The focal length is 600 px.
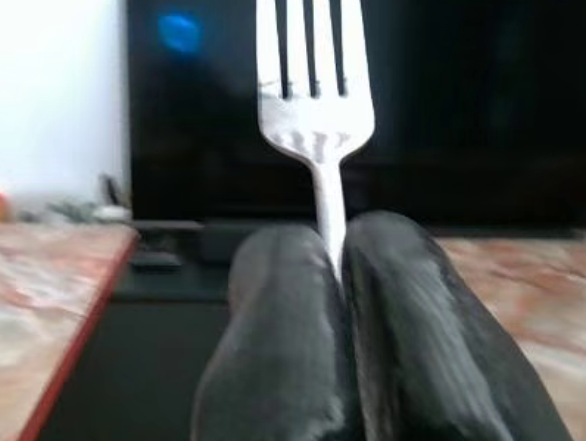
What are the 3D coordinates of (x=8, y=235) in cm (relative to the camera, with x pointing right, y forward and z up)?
(-39.2, 78.6, -2.1)

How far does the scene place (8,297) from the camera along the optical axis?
0.553m

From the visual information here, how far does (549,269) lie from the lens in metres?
0.775

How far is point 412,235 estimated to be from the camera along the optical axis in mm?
88

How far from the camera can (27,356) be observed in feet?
1.441

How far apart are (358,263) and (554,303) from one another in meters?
0.619

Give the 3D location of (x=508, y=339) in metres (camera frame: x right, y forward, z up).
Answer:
(0.026, 0.072, -0.015)

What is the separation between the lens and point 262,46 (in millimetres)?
138

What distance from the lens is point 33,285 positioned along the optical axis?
588mm

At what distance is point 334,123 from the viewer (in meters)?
0.119

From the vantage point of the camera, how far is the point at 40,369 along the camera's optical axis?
0.420 metres

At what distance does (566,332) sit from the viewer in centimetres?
56.2

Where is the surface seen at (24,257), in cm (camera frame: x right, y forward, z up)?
(-32.3, 68.7, -4.5)
